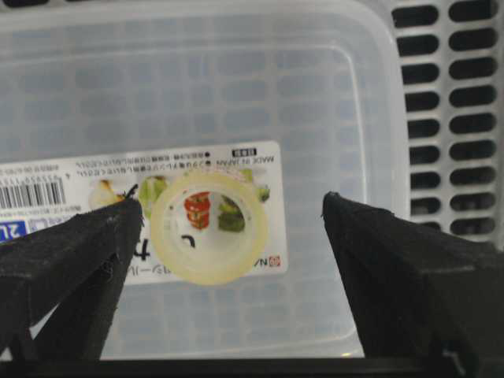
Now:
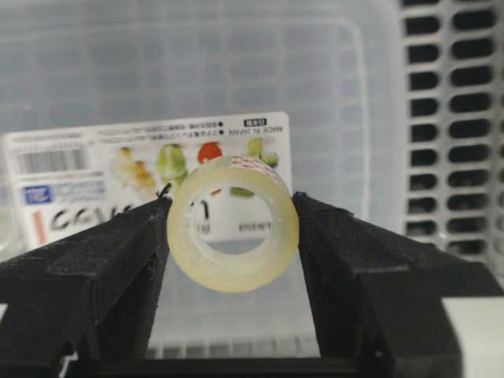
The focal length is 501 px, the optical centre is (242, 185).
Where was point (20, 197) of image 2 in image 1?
out of view
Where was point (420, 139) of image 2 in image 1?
[420, 161]
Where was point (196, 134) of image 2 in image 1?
[181, 165]
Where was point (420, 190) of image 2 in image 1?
[421, 215]
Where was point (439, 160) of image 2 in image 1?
[442, 183]
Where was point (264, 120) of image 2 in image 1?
[253, 150]
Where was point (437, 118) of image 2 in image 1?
[438, 139]
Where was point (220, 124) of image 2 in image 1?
[207, 154]
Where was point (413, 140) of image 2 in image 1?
[412, 162]
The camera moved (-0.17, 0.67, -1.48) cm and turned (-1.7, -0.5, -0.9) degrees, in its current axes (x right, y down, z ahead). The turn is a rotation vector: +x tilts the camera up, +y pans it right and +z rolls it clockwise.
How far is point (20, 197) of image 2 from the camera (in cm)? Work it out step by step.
Match in image 1: out of view, so can't triangulate
Estimated depth: about 20.6 cm
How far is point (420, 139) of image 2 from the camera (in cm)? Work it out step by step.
Match in image 1: (420, 161)
Lens distortion: small
Without the rotation = (420, 161) rotated by (1.7, 0.5, 0.9) degrees = (426, 149)
Shift in y = 149 - 139 = 10 px
Pixels from centre = 149 - 185 = -36 px
Depth = (focal length * move down - pixels from centre * move ahead) / shift = (501 * 0.67 - (-36) * (-1.48)) / 10 = (335.67 - 53.28) / 10 = 282.39 / 10 = 28.2 cm
